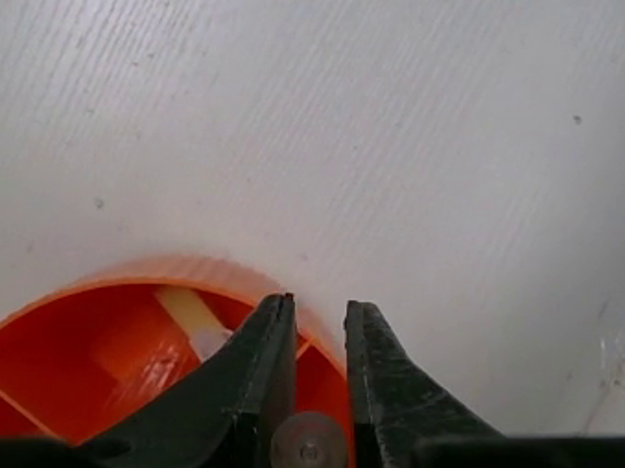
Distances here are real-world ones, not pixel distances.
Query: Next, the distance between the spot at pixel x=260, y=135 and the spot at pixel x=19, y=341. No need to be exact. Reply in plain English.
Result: Going straight from the spot at pixel x=260, y=135 to the spot at pixel x=19, y=341 covers 13cm.
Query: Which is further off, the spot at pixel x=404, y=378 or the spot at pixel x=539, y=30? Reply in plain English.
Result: Looking at the spot at pixel x=404, y=378 and the spot at pixel x=539, y=30, the one further back is the spot at pixel x=539, y=30.
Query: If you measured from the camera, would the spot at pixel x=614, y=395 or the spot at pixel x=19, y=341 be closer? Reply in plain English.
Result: Of the spot at pixel x=614, y=395 and the spot at pixel x=19, y=341, nearest the camera position is the spot at pixel x=19, y=341.
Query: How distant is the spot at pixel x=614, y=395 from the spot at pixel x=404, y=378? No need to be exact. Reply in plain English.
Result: The real-world distance between the spot at pixel x=404, y=378 and the spot at pixel x=614, y=395 is approximately 26cm.
